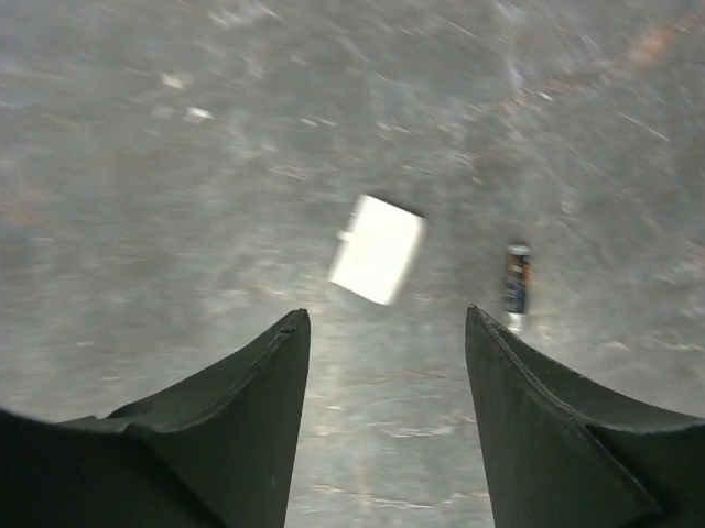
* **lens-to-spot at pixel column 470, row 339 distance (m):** 0.134
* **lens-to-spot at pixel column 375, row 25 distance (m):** 0.242
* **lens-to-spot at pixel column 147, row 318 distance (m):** 0.289
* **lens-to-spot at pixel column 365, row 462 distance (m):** 0.258
